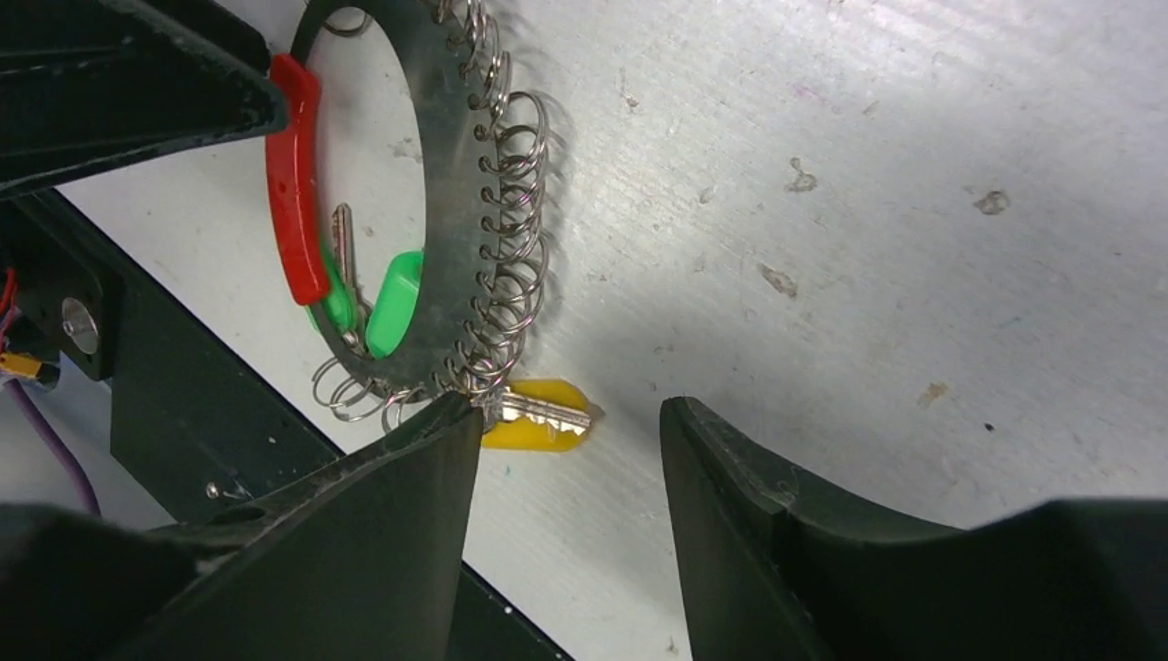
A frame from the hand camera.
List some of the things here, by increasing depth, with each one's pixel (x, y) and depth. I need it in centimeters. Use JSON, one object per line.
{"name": "metal ring with coils", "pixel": [484, 142], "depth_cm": 16.4}
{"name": "yellow plastic key", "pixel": [521, 434], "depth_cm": 18.8}
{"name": "green plastic key", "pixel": [393, 311], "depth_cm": 19.7}

